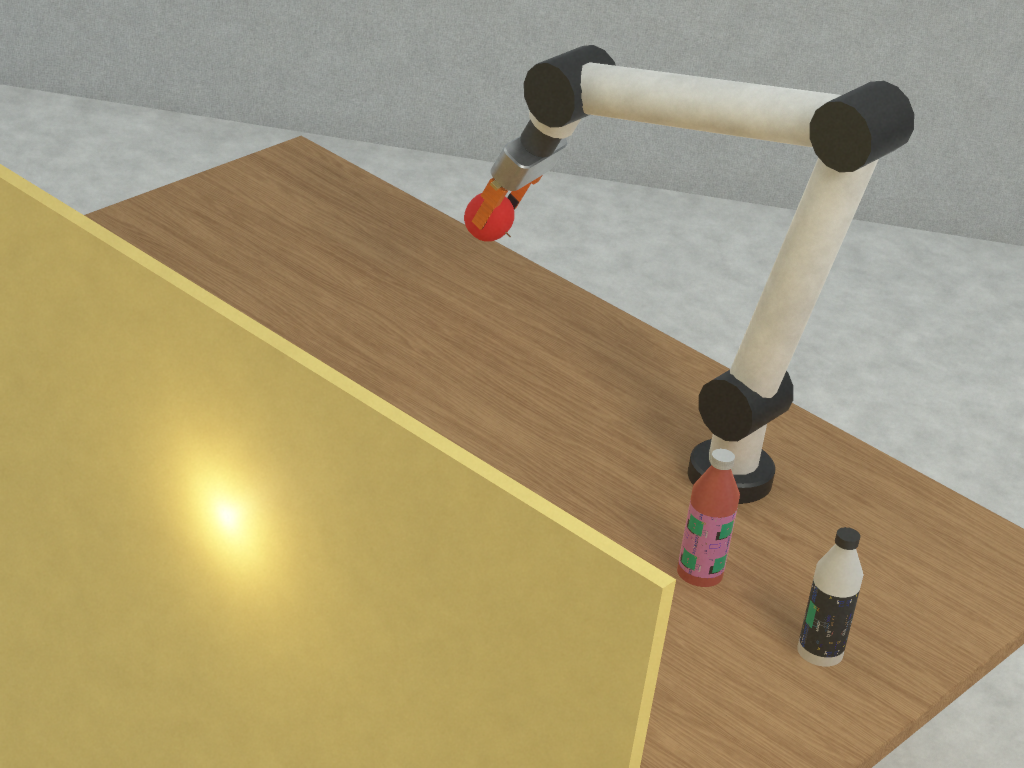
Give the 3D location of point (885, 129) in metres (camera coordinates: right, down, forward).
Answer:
(0.465, -0.317, 2.799)

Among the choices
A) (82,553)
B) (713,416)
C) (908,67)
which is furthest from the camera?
(908,67)

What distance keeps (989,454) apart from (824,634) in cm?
175.5

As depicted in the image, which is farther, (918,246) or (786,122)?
(918,246)

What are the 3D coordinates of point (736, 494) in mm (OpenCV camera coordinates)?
(293, 144, 2932)

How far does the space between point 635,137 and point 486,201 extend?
2032mm

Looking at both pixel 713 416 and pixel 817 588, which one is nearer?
pixel 817 588

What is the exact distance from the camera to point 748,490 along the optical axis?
314.7 centimetres

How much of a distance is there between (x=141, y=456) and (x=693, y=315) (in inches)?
94.66

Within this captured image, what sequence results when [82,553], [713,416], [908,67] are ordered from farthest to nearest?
[908,67], [713,416], [82,553]

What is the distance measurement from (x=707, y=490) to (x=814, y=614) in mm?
214

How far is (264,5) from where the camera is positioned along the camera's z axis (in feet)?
17.021

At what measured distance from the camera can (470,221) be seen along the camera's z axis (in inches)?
130.57

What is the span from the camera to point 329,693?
2.495 metres

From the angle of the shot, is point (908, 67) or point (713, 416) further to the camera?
point (908, 67)

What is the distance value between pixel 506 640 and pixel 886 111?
37.06 inches

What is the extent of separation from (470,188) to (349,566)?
113.86 inches

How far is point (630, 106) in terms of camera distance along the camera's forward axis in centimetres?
303.1

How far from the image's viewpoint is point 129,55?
17.380 feet

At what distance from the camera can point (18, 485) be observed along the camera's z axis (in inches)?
109.99

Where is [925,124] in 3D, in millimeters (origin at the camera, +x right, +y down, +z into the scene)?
(947, -594, 5145)

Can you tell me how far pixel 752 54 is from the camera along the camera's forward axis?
5.106m

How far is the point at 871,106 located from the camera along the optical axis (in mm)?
2796
